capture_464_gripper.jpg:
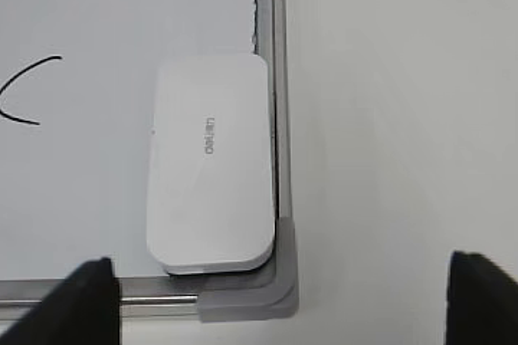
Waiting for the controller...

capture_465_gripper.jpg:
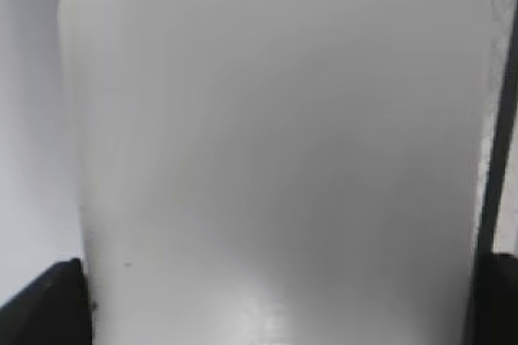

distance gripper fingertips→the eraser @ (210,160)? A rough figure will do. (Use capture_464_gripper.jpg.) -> Around 26 cm to the eraser @ (210,160).
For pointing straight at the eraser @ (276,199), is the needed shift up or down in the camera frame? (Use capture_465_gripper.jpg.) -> Shift up.
